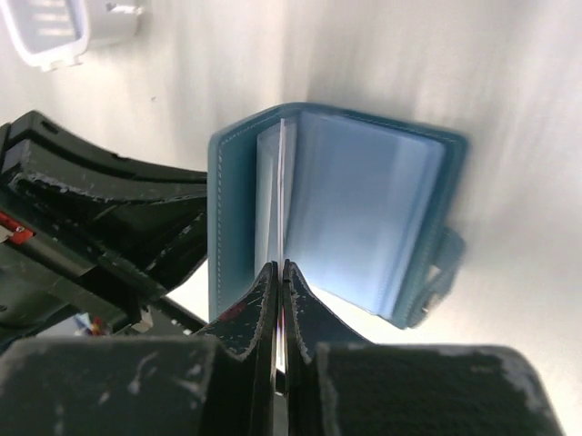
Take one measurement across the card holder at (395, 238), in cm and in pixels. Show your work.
Actual size ≈ 9.9 cm
Edges: (331, 292), (341, 110)
Size in the image = √((341 - 331)² + (292 - 110)²) = 182 px
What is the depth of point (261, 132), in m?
0.14
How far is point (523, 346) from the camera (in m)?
0.16
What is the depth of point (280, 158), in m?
0.14
